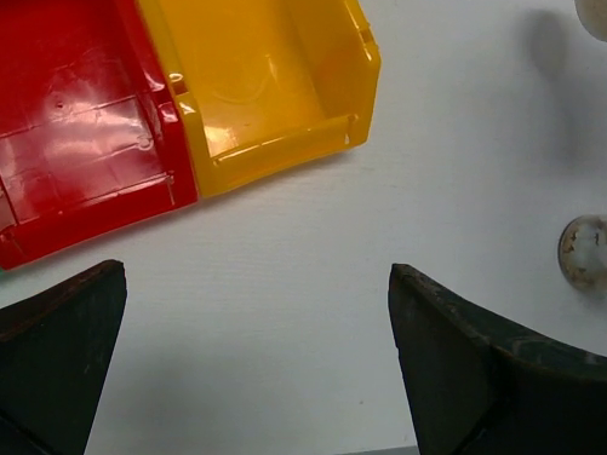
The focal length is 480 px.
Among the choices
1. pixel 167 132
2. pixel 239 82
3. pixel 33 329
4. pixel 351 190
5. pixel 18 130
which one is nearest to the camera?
pixel 33 329

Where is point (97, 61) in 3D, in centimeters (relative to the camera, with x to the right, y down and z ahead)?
(-13.5, -10.9, 30.1)

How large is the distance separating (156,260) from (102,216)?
5.8cm

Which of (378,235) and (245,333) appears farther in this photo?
(378,235)

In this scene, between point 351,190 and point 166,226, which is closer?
point 166,226

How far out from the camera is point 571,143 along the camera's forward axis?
41.4cm

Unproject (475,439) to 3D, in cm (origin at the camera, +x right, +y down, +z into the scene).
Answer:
(3.1, 3.8, 8.8)

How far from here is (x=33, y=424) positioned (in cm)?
9.1

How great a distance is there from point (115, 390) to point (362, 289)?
184 mm

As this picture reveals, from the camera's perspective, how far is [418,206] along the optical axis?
0.370m

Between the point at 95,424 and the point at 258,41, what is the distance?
0.281 m

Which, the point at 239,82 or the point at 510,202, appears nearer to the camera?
the point at 239,82

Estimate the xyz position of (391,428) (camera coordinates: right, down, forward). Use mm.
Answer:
(65, 150, 360)

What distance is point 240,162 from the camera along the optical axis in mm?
284

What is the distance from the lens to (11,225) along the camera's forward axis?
10.45 inches

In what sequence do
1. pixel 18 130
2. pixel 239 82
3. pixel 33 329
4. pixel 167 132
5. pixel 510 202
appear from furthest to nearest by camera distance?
pixel 510 202 > pixel 239 82 > pixel 18 130 > pixel 167 132 > pixel 33 329

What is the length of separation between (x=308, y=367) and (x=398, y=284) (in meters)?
0.221

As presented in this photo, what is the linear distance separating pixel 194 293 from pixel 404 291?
214 mm

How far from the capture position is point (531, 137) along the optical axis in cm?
40.2

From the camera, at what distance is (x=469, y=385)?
0.090 meters

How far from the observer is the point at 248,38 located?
331mm

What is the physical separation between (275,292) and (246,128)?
116 mm

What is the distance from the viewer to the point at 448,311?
0.103m
